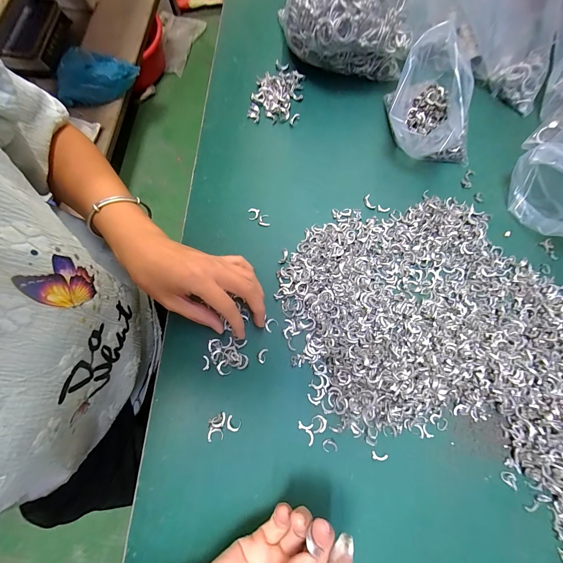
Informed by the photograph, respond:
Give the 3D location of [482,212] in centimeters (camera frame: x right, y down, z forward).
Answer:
(24.1, -8.3, 32.4)

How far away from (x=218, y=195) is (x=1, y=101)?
0.187 m

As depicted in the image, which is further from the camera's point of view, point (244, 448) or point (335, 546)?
point (244, 448)

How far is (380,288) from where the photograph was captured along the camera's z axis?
295mm

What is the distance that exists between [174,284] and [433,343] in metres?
0.257

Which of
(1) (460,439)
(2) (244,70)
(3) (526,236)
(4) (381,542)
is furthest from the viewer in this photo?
(2) (244,70)

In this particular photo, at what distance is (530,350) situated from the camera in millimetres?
272

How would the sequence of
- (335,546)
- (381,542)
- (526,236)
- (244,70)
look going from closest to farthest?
(335,546), (381,542), (526,236), (244,70)

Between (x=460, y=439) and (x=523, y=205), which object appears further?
(x=523, y=205)

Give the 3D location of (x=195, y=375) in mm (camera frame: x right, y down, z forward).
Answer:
(-87, 95, 272)

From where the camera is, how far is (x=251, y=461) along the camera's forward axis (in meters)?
0.251

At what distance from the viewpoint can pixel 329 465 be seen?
0.253 metres

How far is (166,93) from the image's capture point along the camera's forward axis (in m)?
1.311

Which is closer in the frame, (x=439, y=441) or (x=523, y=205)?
(x=439, y=441)

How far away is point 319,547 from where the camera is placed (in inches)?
7.11

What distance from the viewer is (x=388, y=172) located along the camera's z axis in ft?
1.109

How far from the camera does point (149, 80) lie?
55.20 inches

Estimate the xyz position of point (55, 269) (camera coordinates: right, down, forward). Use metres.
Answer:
(-0.154, -0.008, 0.183)

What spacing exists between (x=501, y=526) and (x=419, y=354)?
6.35 inches

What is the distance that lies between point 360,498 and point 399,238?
0.869ft

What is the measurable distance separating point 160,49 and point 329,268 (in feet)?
5.467

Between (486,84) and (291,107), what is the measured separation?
0.903ft

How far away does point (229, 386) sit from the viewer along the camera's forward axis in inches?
10.67
